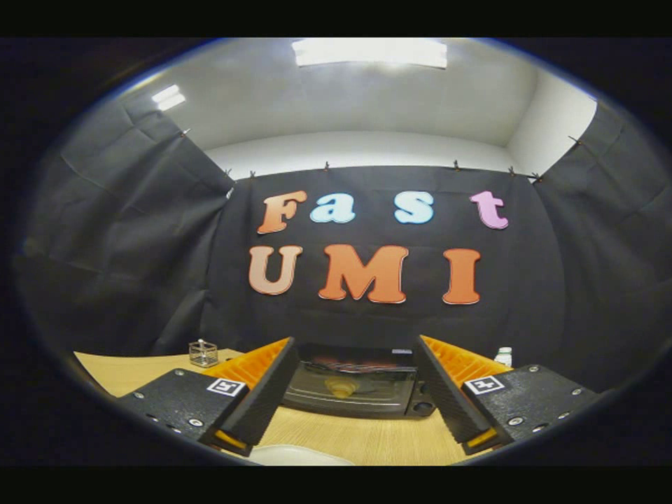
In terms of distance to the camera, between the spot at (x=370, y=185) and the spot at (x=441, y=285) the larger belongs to the spot at (x=370, y=185).
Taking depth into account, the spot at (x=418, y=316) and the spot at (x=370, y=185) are 29 inches apart.
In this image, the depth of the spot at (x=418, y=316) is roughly 32 inches.
